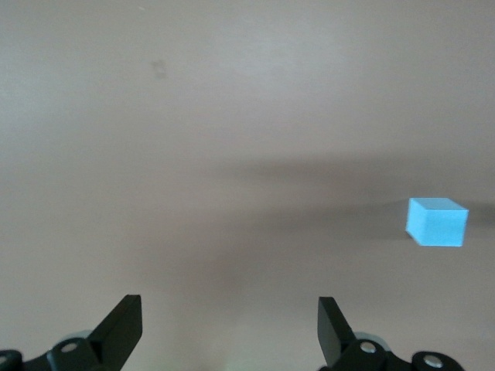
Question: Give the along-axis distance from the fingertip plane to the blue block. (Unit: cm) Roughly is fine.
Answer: 29

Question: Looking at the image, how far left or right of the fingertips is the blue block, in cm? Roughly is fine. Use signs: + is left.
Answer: -29

